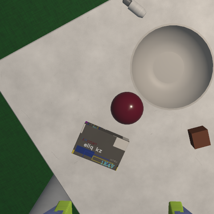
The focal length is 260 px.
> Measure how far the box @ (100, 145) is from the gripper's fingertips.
approx. 30.3 cm
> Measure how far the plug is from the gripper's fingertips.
approx. 35.3 cm
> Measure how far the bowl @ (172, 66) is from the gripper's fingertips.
approx. 33.8 cm
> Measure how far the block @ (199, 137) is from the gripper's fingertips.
approx. 32.1 cm
